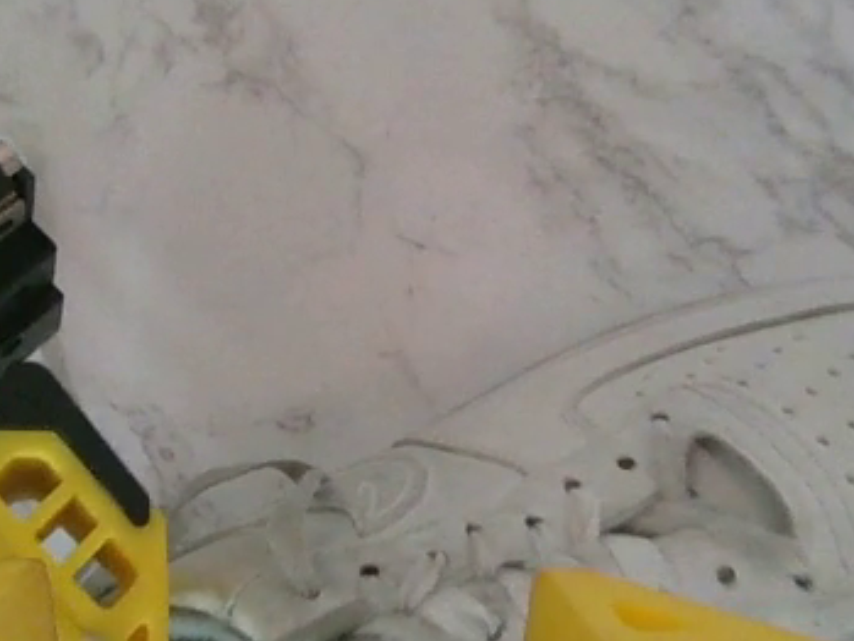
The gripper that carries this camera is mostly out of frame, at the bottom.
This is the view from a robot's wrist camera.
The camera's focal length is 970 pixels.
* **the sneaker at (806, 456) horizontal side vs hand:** right
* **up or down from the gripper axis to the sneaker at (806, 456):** down
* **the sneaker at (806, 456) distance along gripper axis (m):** 0.097
